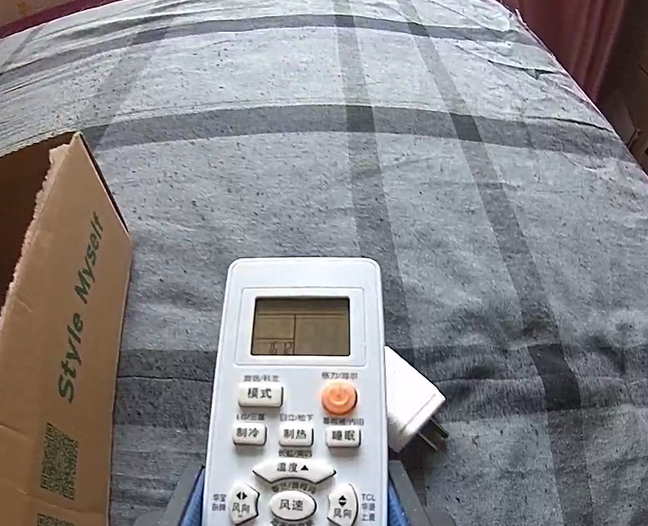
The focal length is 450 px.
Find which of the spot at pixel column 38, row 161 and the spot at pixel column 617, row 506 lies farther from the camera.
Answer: the spot at pixel column 38, row 161
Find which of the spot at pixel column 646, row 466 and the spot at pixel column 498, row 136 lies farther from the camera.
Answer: the spot at pixel column 498, row 136
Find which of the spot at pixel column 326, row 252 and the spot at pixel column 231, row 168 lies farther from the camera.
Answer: the spot at pixel column 231, row 168
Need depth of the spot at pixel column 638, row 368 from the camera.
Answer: 27.4 cm
